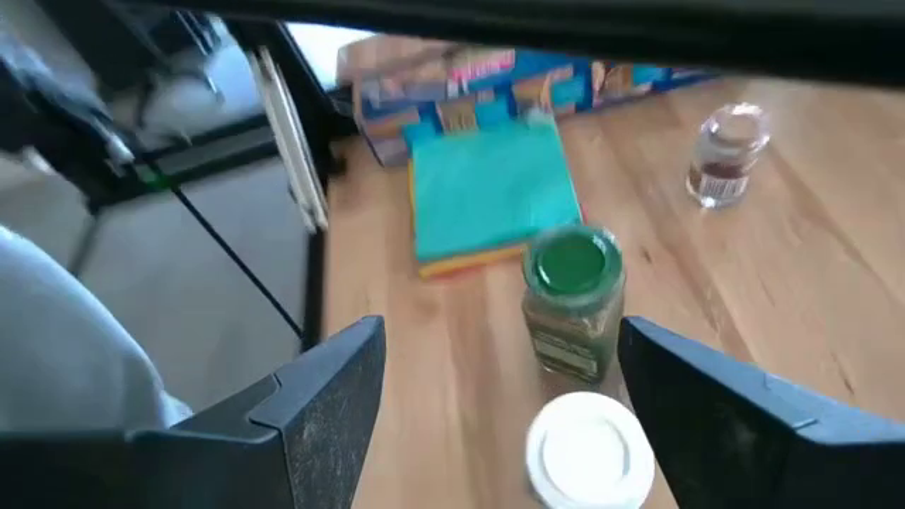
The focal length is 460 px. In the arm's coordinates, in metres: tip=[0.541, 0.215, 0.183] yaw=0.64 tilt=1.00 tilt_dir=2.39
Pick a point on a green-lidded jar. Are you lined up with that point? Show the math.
Green-lidded jar: at (573, 301)
Spot straight below the gripper: (545, 424)
Error right in the picture ≈ 0.017 m
Error up in the picture ≈ 0.051 m
Picture right, in the arm's axes = (cos(yaw), sin(yaw)) = (cos(0.64), sin(0.64)) = (0.802, 0.597)
Picture up, in the arm's axes = (-sin(yaw), cos(yaw)) = (-0.597, 0.802)
Move = error right × picture right + error up × picture up = 0.017 × (0.802, 0.597) + 0.051 × (-0.597, 0.802) = (-0.017, 0.051) m
Goal = tip + move = (0.541, 0.215) + (-0.017, 0.051) = (0.524, 0.266) m
Distance to move = √((-0.017)² + 0.051²) = 0.054 m
Lined up (within 0.02 m)? 0.054 ≥ 0.02, so no
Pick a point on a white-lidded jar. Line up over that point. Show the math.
White-lidded jar: at (587, 448)
Spot straight below the gripper: (545, 424)
Error right in the picture ≈ 0.013 m
Error up in the picture ≈ -0.009 m
Picture right, in the arm's axes = (cos(yaw), sin(yaw)) = (cos(0.64), sin(0.64)) = (0.802, 0.597)
Picture up, in the arm's axes = (-sin(yaw), cos(yaw)) = (-0.597, 0.802)
Move = error right × picture right + error up × picture up = 0.013 × (0.802, 0.597) + (-0.009) × (-0.597, 0.802) = (0.016, 0.001) m
Goal = tip + move = (0.541, 0.215) + (0.016, 0.001) = (0.557, 0.216) m
Distance to move = √(0.016² + 0.001²) = 0.016 m
Lined up to begin with (within 0.02 m)? 0.016 < 0.02, so yes
